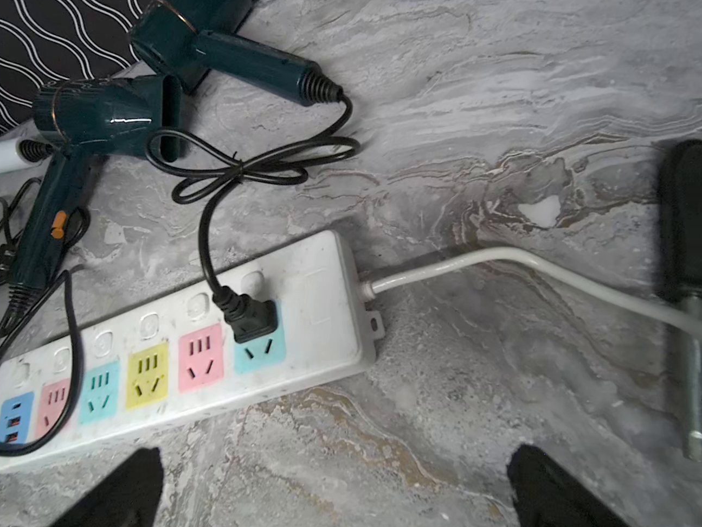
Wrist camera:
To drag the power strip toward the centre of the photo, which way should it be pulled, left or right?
Right.

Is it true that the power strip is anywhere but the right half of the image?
Yes.

